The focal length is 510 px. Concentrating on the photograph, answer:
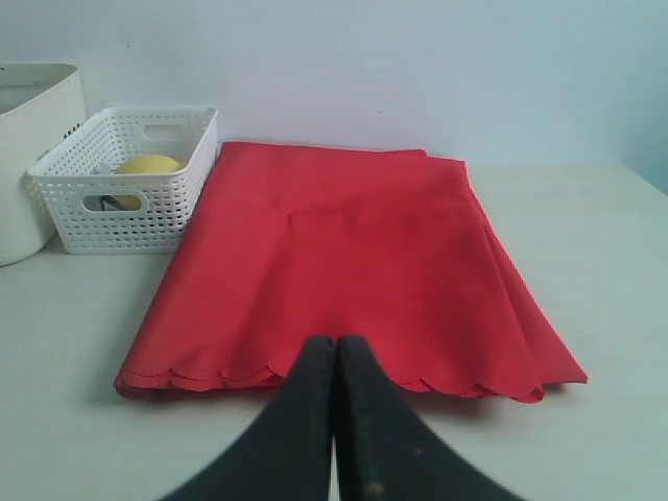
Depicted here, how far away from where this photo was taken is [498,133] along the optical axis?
26.34 inches

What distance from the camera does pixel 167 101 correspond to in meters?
0.639

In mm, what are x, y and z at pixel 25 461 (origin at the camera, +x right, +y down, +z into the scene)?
(-182, 138, 308)

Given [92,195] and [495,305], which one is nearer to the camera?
[495,305]

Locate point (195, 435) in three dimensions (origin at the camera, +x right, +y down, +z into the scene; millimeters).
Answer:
(-85, 129, 325)

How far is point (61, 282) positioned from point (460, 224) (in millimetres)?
381

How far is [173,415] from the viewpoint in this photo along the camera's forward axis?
33.8 centimetres

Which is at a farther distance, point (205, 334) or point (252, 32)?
point (252, 32)

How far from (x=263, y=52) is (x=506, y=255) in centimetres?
36.0

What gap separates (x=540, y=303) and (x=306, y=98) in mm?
366

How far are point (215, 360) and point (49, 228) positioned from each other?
27.1 centimetres

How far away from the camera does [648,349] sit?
0.395 meters

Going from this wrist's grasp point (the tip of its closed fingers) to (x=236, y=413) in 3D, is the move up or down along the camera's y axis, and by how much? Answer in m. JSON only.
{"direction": "down", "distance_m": 0.087}

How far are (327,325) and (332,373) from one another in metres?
0.308

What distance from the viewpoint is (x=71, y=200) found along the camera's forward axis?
47.9 centimetres

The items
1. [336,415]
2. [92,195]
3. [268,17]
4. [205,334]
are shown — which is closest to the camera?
[336,415]

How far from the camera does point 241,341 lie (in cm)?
38.4

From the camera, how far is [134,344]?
1.206ft

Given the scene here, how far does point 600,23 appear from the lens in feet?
1.966

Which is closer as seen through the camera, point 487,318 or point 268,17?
point 487,318

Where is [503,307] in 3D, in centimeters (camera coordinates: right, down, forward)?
(13.3, 6.0, 40.0)

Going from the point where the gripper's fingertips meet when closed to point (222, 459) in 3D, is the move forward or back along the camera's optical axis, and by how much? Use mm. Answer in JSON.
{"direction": "back", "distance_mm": 50}

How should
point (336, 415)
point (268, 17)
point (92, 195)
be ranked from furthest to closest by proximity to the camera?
point (268, 17)
point (92, 195)
point (336, 415)

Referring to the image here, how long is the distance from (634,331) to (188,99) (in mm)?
532

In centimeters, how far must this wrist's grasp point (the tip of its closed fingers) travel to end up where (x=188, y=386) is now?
25.1

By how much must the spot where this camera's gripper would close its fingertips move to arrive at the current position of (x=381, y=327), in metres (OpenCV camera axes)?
(0.037, 0.042, 0.278)

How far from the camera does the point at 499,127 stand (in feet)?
2.183
